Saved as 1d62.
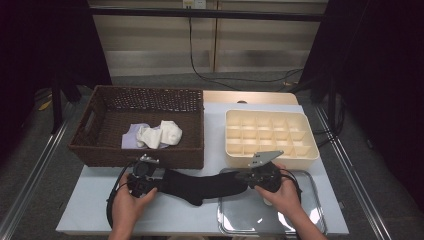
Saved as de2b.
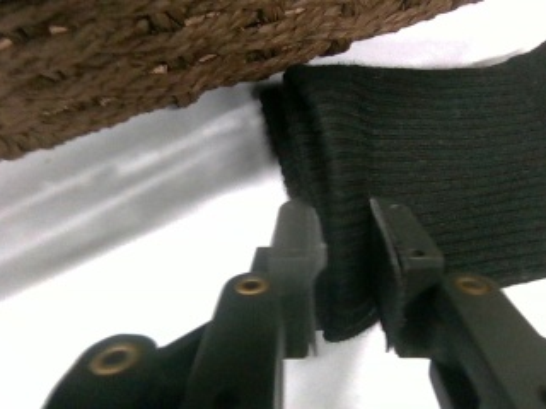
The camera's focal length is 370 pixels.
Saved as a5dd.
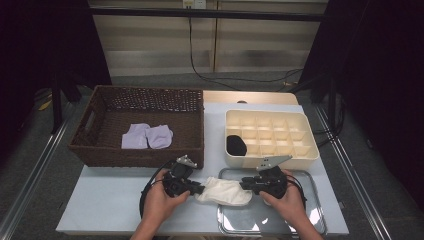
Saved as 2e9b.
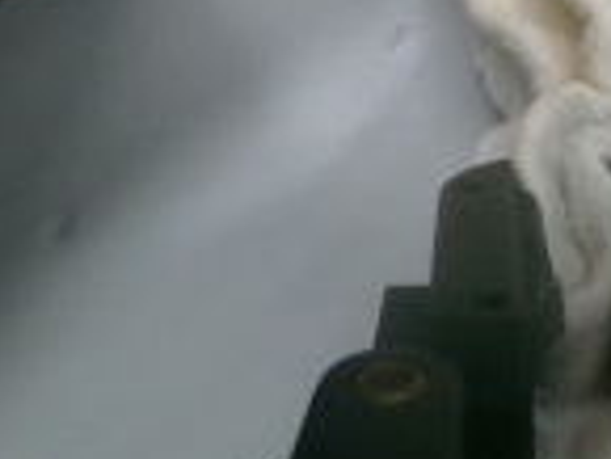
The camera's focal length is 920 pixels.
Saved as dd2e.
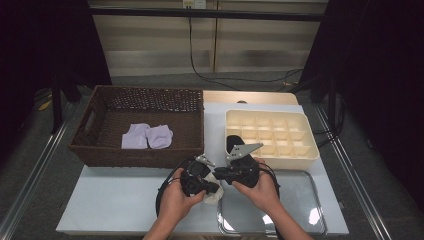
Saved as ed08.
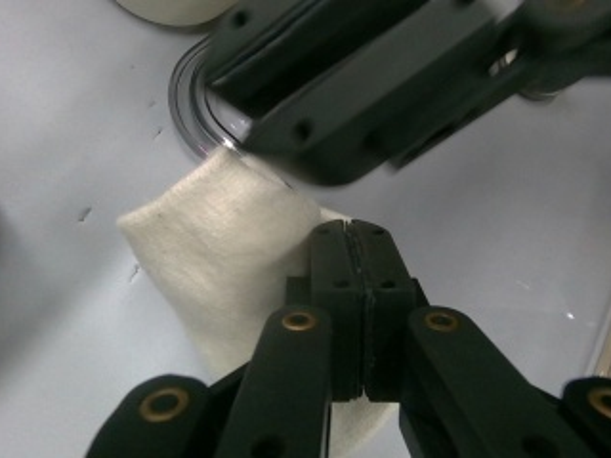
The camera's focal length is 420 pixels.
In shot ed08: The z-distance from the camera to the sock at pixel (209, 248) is 86 millimetres.
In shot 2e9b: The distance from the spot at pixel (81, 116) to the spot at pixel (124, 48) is 10 millimetres.
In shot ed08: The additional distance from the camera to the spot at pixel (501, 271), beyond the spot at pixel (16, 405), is 55 millimetres.
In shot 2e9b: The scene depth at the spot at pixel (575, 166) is 92 millimetres.
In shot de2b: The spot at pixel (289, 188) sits 105 millimetres from the camera.
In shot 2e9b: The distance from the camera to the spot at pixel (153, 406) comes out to 110 millimetres.
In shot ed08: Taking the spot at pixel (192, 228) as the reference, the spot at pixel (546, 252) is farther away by 81 millimetres.
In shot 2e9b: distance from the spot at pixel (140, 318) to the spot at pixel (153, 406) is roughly 10 millimetres
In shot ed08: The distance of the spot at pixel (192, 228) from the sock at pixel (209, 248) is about 6 millimetres.
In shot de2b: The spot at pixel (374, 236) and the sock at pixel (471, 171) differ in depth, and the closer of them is the spot at pixel (374, 236).
